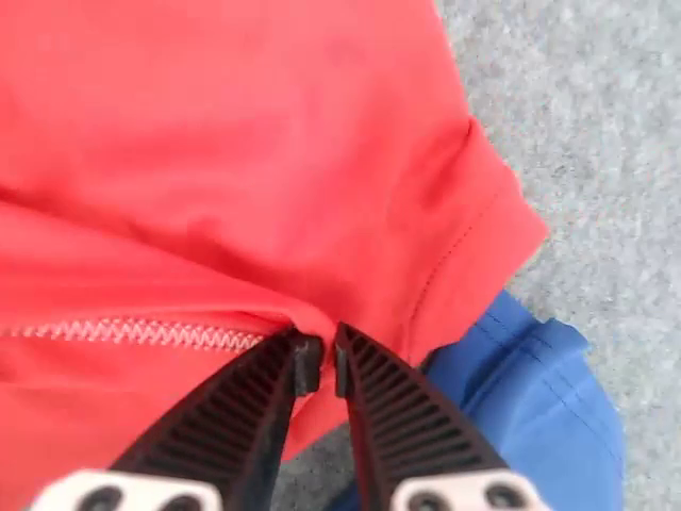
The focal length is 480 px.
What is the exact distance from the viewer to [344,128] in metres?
0.146

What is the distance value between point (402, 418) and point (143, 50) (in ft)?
0.353

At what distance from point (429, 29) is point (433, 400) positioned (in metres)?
0.112

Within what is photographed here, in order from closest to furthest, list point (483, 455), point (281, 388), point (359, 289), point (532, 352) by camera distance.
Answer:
point (483, 455) → point (281, 388) → point (359, 289) → point (532, 352)

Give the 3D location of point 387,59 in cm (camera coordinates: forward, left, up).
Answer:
(14.6, -1.1, 6.0)

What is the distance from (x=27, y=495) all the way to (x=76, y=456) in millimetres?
19

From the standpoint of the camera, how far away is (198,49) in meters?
0.126

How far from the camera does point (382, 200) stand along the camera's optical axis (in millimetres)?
156

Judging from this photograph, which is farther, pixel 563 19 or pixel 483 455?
pixel 563 19

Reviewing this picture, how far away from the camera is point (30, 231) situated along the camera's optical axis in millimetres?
116

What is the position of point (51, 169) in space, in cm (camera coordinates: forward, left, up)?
(12.1, 7.5, 2.2)

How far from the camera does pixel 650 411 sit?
0.931ft

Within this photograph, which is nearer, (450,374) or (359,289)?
(359,289)

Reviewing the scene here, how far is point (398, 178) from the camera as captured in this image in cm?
15.7

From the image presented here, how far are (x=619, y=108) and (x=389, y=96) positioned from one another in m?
0.123

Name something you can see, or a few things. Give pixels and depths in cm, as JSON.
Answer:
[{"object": "blue shirt", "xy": [500, 416], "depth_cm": 17.3}]

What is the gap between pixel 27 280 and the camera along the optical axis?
0.387ft

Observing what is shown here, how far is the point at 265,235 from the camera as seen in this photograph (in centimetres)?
14.2
